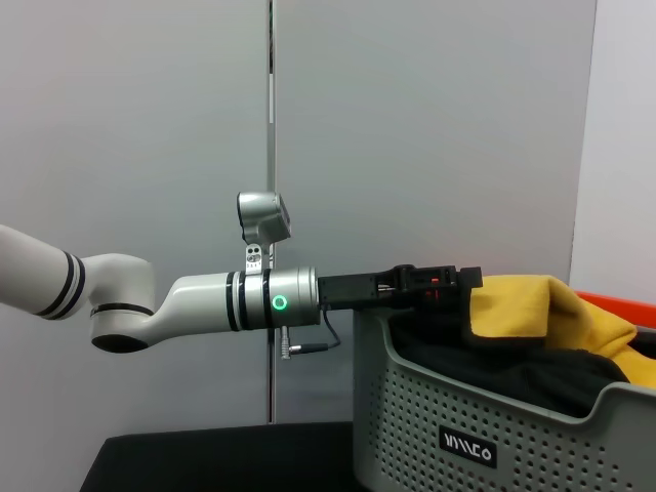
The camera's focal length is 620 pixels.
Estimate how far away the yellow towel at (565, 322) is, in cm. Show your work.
Actual size: about 15.0 cm
Edge pixels: (472, 300), (631, 339)
Size in pixels = sqrt((631 - 472)^2 + (339 - 300)^2) = 164 px
Depth = focal length * actual size / size in pixels = 620 * 15.0 / 164 = 56.7 cm
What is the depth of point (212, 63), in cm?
68.4
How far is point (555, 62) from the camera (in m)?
0.80
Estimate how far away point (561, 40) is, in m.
0.79
